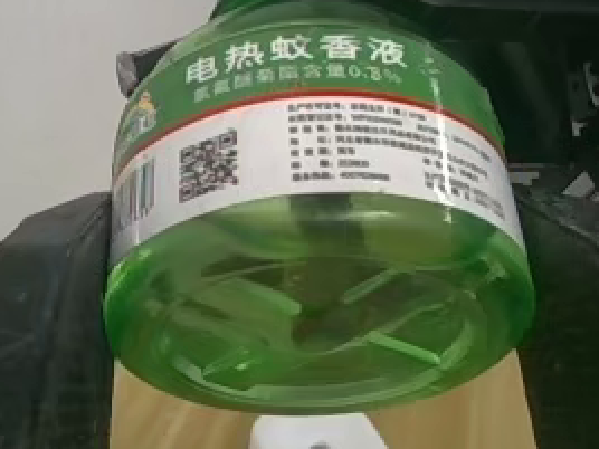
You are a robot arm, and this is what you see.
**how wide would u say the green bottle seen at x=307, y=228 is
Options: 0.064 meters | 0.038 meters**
0.038 meters

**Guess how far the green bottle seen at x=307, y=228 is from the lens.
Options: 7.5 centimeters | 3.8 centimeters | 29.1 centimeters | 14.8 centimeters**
7.5 centimeters

